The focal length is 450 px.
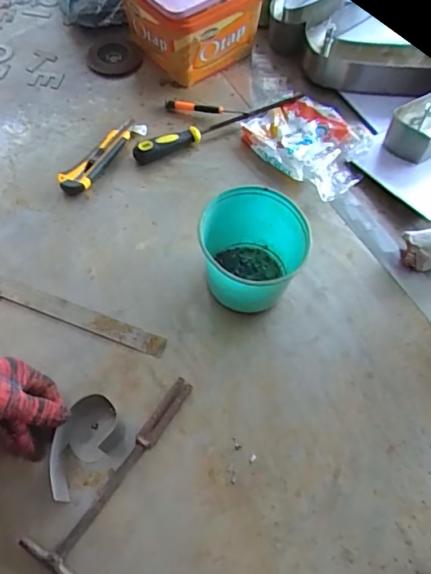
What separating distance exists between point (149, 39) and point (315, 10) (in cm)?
34.4

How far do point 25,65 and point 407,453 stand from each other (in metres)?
0.833

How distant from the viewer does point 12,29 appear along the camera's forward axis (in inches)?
32.15

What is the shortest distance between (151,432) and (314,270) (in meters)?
0.300

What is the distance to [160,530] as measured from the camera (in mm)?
455

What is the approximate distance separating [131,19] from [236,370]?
65.4 cm

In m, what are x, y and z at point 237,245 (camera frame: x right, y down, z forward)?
(0.031, -0.057, 0.618)

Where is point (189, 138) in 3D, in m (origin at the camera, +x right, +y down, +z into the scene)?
(-0.041, -0.234, 0.708)

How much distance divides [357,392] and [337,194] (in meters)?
0.297

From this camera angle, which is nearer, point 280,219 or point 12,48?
point 280,219

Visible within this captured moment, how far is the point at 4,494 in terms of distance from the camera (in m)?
0.465

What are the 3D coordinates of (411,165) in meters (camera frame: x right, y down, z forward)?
(0.306, -0.189, 0.697)

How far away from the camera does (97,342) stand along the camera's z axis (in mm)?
548

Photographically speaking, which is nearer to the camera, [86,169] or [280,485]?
[280,485]

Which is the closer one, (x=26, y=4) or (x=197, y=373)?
(x=197, y=373)

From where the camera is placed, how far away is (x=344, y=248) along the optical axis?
63.5 centimetres

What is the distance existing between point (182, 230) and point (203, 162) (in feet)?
0.460

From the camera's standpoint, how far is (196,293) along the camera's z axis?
58.0cm

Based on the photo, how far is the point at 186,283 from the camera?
58.7 cm

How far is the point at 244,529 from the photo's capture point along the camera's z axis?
45.9 cm

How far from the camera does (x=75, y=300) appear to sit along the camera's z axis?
0.570 meters

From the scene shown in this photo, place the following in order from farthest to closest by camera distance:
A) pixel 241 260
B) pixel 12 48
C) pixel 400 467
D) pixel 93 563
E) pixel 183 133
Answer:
pixel 12 48
pixel 183 133
pixel 241 260
pixel 400 467
pixel 93 563

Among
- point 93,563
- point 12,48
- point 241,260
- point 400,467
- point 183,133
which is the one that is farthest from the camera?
point 12,48
